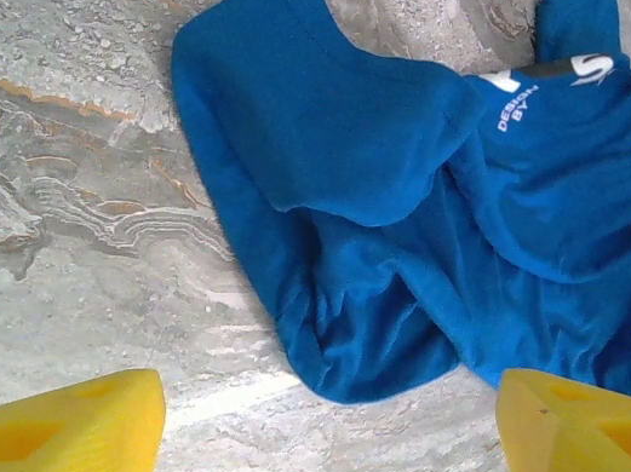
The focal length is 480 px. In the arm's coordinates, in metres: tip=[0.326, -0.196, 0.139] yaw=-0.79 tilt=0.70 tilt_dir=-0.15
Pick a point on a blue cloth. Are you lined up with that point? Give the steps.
Blue cloth: pixel (426, 219)
Where the gripper would land if it went straight down: (161, 290)
Error right in the image ≈ 0.136 m
Error up in the image ≈ 0.026 m
Image right, in the arm's axes = (cos(yaw), sin(yaw)) = (cos(-0.79), sin(-0.79)) = (0.704, -0.710)
Image up, in the arm's axes = (-sin(yaw), cos(yaw)) = (0.710, 0.704)
Move = error right × image right + error up × image up = 0.136 × (0.704, -0.710) + 0.026 × (0.710, 0.704) = (0.114, -0.078) m
New position = tip + move = (0.326, -0.196) + (0.114, -0.078) = (0.440, -0.274) m
Length of the move = √(0.114² + (-0.078)²) = 0.138 m
Lined up (within 0.02 m)? 0.138 ≥ 0.02, so no
